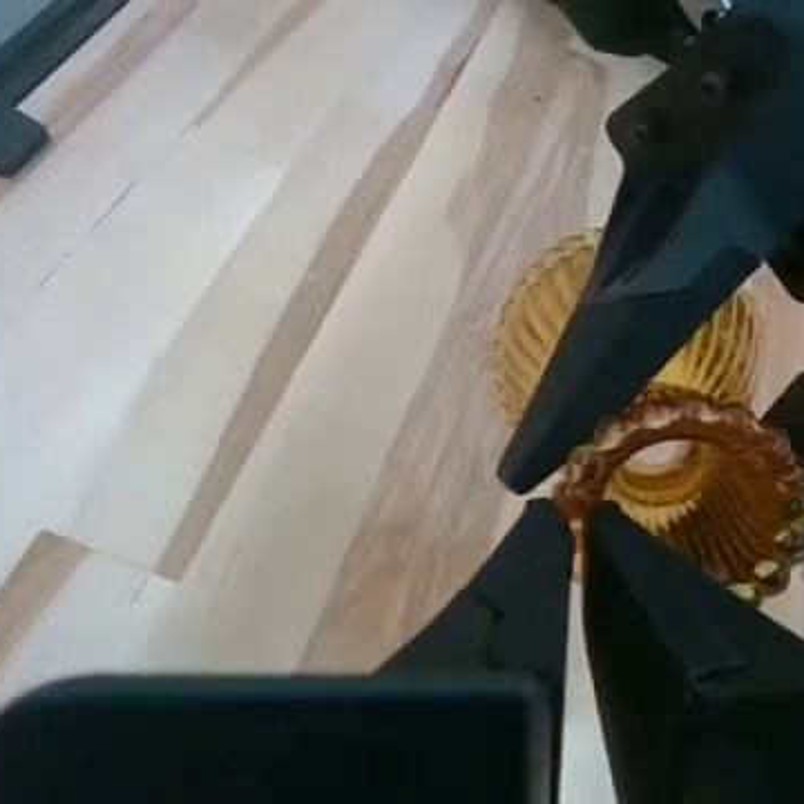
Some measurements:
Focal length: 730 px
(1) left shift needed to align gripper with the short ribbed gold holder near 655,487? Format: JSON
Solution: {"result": false}
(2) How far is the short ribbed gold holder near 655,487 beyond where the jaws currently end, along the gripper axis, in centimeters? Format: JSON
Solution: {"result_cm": 0.7}
